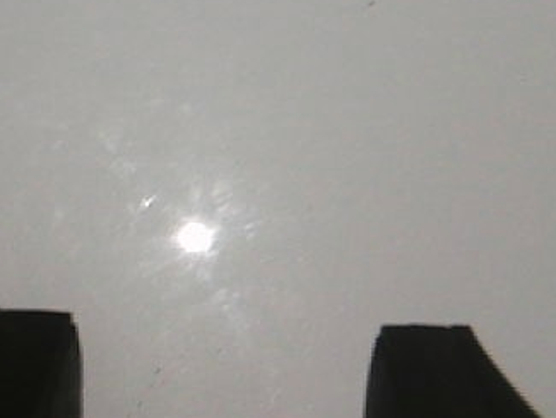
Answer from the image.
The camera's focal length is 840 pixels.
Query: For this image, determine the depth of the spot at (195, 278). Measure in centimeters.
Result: 42.0 centimetres
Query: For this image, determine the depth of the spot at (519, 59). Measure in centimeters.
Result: 47.7 centimetres
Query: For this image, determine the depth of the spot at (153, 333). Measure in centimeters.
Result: 40.6 centimetres
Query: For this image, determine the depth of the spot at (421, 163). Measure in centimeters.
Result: 44.7 centimetres
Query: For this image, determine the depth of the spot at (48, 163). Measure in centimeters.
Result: 45.7 centimetres
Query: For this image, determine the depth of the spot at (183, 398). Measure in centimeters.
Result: 39.1 centimetres
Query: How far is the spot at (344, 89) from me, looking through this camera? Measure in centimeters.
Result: 47.2 centimetres
